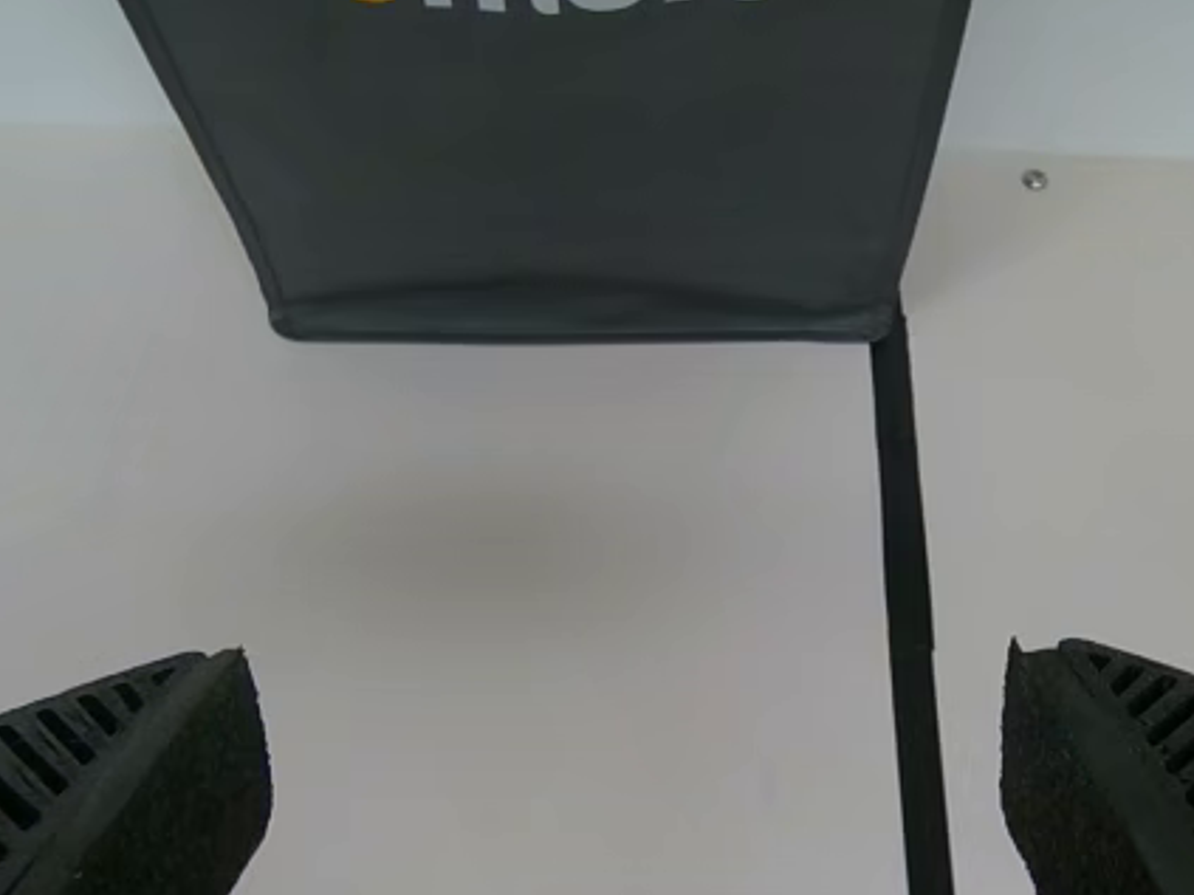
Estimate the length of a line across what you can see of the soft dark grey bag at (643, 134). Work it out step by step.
Actual span ≈ 28.9 cm
Edges: (190, 134), (935, 134)
Span in pixels = 935 - 190 = 745 px
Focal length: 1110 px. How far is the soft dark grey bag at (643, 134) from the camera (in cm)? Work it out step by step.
Distance = focal length · actual span / span in pixels = 1110 · 28.9 / 745 = 43.1 cm
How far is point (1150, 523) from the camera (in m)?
0.504
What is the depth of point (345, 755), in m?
0.442
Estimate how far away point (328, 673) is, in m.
0.456
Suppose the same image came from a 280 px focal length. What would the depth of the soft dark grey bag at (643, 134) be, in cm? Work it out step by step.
Distance = focal length · actual span / span in pixels = 280 · 28.9 / 745 = 10.9 cm
